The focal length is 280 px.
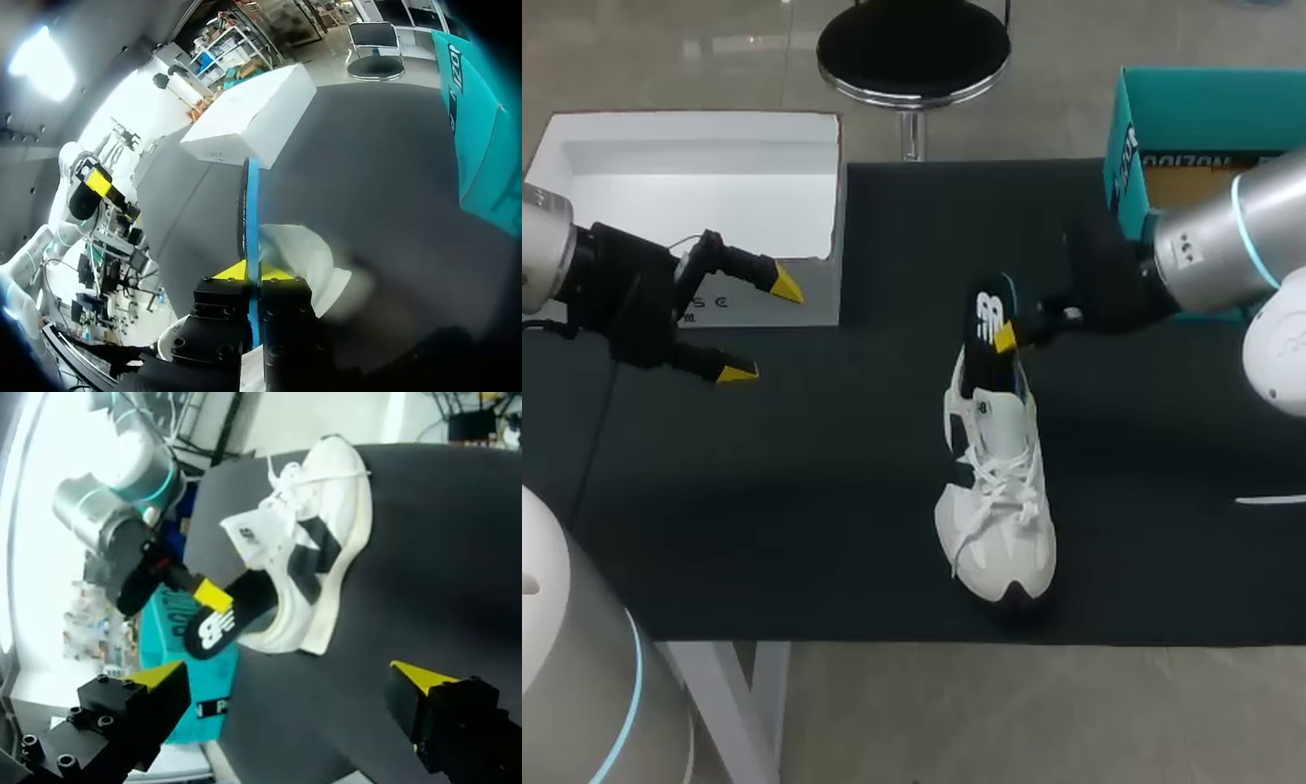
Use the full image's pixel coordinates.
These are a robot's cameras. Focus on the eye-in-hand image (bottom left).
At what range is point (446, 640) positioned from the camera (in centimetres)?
21.7

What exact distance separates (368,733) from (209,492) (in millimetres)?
833

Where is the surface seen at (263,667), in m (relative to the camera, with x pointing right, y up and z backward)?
(0.002, -0.143, -0.491)

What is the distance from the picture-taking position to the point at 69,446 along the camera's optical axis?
2.194 metres

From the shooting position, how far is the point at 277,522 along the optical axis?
0.303 m

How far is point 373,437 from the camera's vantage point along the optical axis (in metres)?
1.194

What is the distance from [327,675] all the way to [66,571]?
131.96 inches

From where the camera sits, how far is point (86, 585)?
285.5 cm

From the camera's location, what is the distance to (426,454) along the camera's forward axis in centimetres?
23.9

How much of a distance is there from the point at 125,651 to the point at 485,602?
11.602 ft

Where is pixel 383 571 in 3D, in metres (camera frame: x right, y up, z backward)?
(0.136, 0.018, -0.290)

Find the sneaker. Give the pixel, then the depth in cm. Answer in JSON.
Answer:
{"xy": [307, 536], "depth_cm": 30.7}

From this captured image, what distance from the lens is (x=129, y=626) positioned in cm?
289.1

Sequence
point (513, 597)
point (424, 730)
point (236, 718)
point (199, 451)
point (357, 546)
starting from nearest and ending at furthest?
point (424, 730)
point (513, 597)
point (357, 546)
point (236, 718)
point (199, 451)

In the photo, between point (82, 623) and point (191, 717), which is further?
point (82, 623)

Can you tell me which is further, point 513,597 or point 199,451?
point 199,451

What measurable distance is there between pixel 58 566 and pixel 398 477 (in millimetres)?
3473

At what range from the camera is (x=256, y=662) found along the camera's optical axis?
51.3 centimetres
